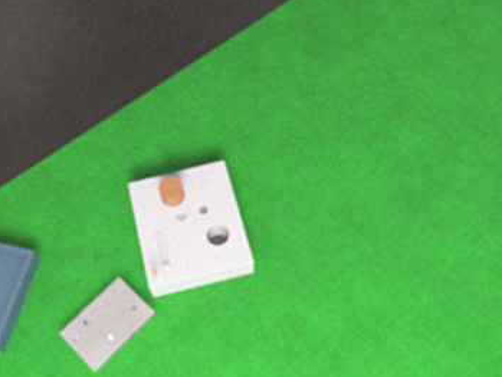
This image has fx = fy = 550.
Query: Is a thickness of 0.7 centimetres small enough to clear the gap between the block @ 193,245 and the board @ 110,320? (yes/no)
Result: Yes.
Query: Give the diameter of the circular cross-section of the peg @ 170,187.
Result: 3.5 centimetres.
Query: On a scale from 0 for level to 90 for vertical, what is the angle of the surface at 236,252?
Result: 0°.
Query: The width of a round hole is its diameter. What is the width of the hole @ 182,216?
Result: 1.6 centimetres.
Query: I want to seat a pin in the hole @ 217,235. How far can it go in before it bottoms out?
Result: 3.7 centimetres.
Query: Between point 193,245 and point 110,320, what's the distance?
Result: 15.2 centimetres.
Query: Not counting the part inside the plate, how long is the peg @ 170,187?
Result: 2.6 centimetres.
